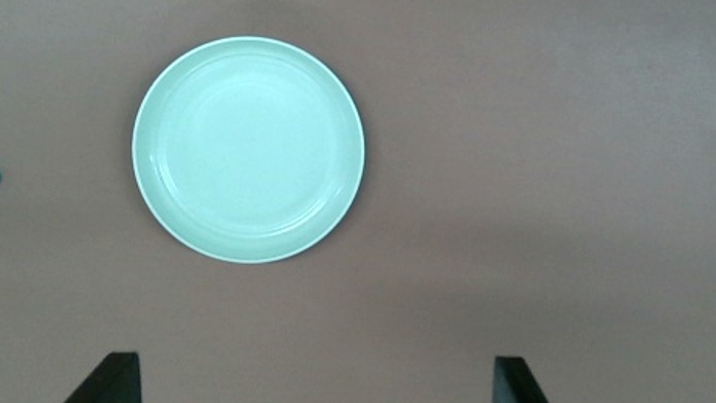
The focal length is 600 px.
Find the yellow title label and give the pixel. not in the image
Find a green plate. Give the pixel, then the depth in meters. (248, 149), 0.540 m
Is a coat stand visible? no
